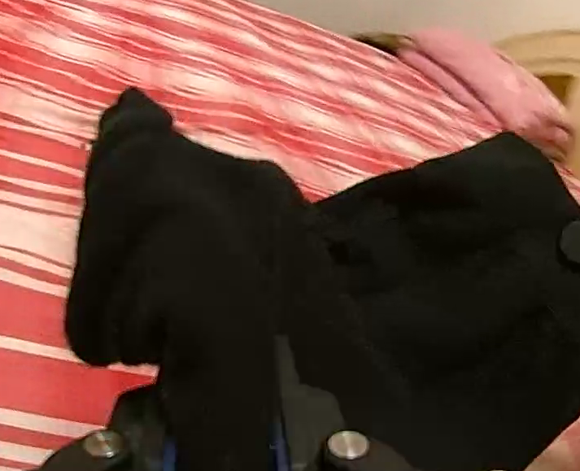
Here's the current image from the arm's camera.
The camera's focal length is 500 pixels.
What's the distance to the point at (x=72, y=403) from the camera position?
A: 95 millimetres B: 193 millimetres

B

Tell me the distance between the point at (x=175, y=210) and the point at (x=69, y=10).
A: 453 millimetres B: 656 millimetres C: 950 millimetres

B

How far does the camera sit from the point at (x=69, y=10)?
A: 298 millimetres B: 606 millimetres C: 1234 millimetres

B

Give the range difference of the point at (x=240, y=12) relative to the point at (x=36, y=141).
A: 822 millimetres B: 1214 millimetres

A

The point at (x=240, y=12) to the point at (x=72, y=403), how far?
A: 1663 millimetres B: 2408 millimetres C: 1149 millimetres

C

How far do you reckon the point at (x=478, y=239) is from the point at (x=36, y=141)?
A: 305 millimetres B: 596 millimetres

A

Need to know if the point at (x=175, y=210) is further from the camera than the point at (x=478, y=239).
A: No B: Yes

A

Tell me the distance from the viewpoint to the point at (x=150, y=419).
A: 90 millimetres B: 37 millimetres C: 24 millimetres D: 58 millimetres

A

